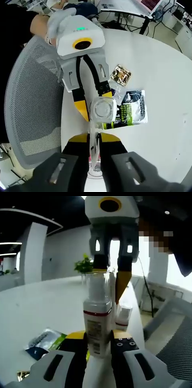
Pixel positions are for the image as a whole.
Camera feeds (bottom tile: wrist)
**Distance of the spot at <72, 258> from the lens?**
248.5 cm

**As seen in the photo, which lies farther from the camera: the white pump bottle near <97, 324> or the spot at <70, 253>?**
The spot at <70, 253>

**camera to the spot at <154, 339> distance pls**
21.0 cm

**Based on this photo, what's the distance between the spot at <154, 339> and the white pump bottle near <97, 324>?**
27.4 cm

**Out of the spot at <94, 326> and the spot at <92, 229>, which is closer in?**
The spot at <94, 326>

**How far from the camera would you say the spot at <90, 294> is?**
7.9 cm

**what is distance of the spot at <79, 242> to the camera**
233.2 cm

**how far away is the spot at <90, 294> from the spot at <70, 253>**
280.7 cm

